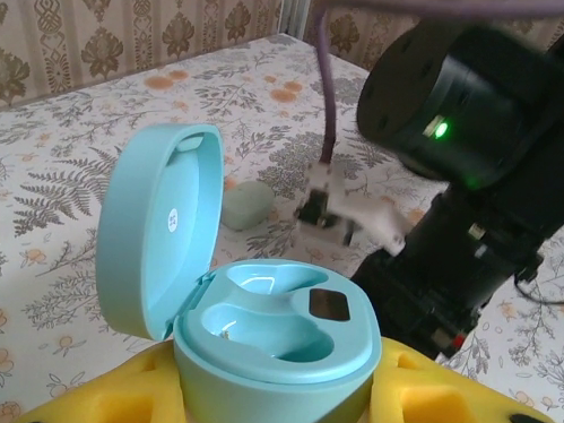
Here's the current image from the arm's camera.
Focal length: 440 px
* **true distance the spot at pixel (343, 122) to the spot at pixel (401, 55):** 432 millimeters.
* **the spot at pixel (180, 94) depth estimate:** 609 millimeters.
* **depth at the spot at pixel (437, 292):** 242 millimeters.
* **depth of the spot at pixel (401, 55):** 201 millimeters.
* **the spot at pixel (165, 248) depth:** 96 millimeters.
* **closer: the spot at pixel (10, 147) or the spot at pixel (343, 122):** The spot at pixel (10, 147).
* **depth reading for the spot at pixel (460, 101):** 179 millimeters.
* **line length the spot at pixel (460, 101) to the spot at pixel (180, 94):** 494 millimeters.
